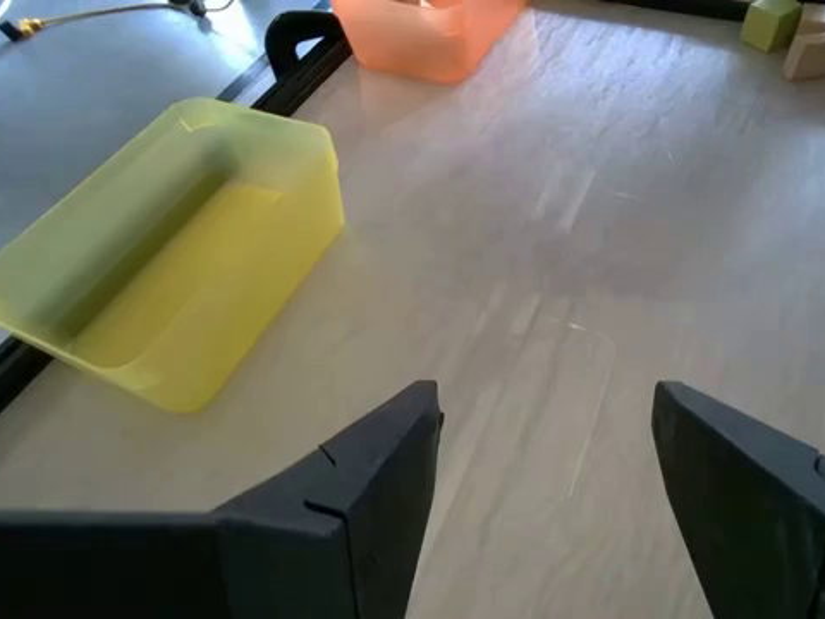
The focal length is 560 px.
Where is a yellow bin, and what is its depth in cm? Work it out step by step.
Position in the image: (141, 284)
Edge pixels: (89, 176), (272, 316)
Span in pixels = √((272 − 89)² + (316 − 176)²) = 230 px
Actual span ≈ 13.7 cm
Depth = focal length × actual span ÷ span in pixels = 560 × 13.7 ÷ 230 = 33.4 cm
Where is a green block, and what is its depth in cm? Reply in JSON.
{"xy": [772, 28], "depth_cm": 44.9}
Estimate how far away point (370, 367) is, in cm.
31.8
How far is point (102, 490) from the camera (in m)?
0.287
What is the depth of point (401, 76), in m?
0.482
